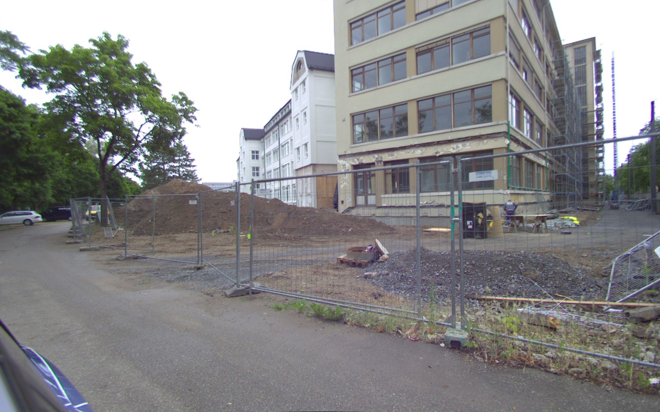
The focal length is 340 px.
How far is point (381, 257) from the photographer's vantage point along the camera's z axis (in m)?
8.32

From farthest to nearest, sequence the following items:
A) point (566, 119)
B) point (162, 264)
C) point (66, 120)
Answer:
point (566, 119) → point (66, 120) → point (162, 264)

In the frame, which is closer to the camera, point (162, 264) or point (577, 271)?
point (577, 271)

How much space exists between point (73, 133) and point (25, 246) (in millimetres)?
6719

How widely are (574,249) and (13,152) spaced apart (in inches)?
1345

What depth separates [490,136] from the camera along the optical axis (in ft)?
72.0

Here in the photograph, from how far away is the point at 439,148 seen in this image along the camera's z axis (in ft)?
78.7

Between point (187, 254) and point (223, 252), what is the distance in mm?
1234

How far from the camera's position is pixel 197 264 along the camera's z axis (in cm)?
906

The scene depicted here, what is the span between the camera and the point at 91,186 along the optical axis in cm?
6382

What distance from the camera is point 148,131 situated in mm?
20742

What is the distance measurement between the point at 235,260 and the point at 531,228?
48.8 ft

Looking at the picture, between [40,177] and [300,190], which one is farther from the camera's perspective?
[300,190]

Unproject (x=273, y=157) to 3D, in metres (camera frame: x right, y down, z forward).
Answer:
(-10.96, -9.83, 72.92)

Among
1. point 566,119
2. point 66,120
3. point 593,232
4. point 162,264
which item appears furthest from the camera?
point 566,119

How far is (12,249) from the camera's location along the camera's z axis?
48.6ft

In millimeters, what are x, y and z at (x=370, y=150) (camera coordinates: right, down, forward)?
(3637, -4215, 27488)

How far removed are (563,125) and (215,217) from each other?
137 ft

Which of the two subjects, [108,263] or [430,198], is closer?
[108,263]

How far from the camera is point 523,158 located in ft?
86.0

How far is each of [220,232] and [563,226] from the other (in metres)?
18.1

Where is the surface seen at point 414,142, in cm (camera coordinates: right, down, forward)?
(658, -446, 2510)

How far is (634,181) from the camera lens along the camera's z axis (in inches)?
2611
